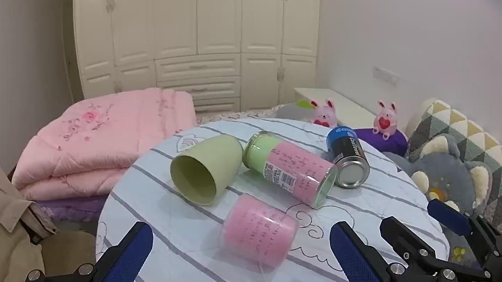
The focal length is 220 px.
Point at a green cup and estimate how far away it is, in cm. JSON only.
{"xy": [216, 162], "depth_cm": 27.3}
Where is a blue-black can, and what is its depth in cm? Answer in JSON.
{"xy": [345, 151], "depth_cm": 30.7}
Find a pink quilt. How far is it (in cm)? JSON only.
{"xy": [79, 156], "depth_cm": 66.4}
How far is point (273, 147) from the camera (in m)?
0.304
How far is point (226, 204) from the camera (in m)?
0.293
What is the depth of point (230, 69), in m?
1.852
